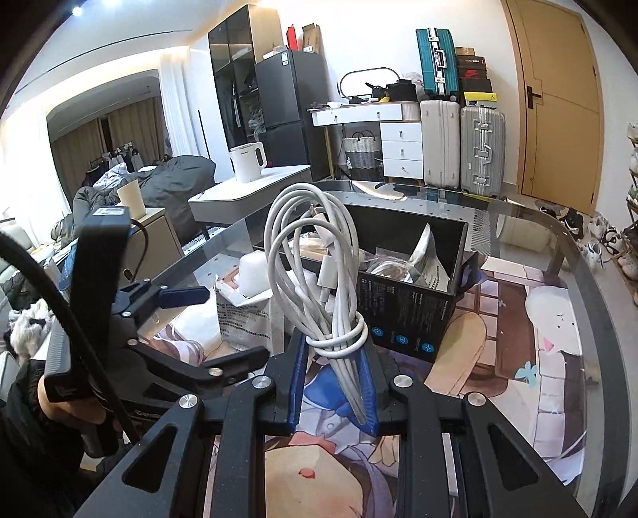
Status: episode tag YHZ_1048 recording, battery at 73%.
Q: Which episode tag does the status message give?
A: YHZ_1048
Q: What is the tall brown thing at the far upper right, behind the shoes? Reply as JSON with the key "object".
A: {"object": "door"}
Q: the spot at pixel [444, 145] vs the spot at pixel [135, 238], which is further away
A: The spot at pixel [444, 145]
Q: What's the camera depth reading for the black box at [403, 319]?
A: 0.171 m
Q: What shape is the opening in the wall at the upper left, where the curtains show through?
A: Rounded arch
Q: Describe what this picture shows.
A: A gripper holds a bundled white cable over a glass table with an anime print and a black box on it, in a room with suitcases, a black fridge, a white desk and a door.
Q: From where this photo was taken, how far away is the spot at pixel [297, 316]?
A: 0.110 m
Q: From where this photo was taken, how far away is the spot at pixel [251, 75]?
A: 1.956 m
